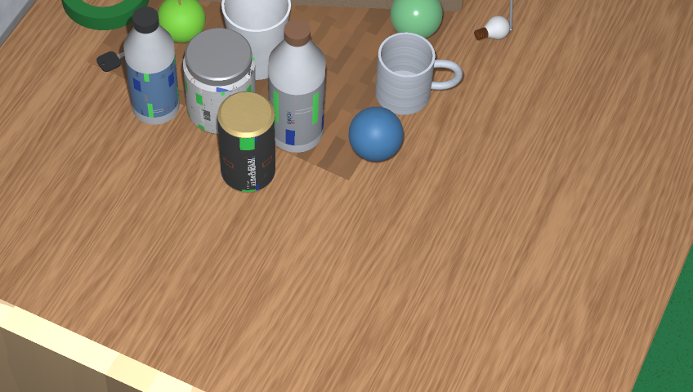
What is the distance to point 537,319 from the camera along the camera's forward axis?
1.808 m

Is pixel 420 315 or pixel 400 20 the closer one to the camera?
pixel 420 315

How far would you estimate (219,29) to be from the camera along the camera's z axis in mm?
1881

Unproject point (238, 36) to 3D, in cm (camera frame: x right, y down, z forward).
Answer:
(-12.9, -19.1, 187.6)

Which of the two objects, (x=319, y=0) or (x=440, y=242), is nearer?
(x=440, y=242)

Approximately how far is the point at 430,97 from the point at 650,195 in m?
0.299

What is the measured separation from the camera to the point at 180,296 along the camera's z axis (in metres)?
1.809

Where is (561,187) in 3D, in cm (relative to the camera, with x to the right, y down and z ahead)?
(26.1, -1.0, 190.8)

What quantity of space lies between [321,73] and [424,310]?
11.75 inches

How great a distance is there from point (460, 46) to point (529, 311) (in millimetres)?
392

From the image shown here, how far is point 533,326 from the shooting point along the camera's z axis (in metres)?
1.803

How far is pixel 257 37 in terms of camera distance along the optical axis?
1.893 metres

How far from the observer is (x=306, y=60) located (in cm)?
179.5

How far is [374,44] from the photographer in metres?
2.019

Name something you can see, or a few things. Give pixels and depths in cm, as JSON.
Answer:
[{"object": "bottle", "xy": [297, 88], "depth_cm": 181.4}, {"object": "bulb", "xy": [494, 28], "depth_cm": 200.8}]

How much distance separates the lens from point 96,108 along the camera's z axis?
6.397ft

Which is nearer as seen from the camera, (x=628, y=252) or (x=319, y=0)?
(x=628, y=252)

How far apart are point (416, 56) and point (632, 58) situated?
0.287 m
